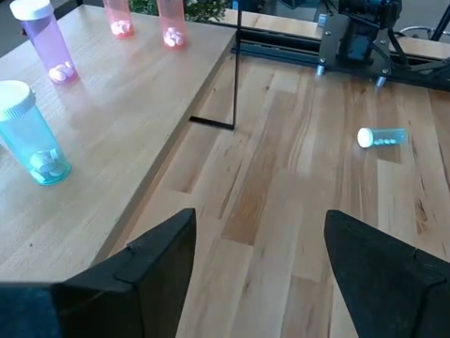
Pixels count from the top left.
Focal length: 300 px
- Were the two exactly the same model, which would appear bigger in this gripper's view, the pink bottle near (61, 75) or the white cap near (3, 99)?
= the white cap
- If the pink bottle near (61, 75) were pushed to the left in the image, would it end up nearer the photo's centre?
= no
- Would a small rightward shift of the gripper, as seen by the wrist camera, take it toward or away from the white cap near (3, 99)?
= away from
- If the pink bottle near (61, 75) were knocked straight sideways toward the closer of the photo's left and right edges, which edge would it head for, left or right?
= left
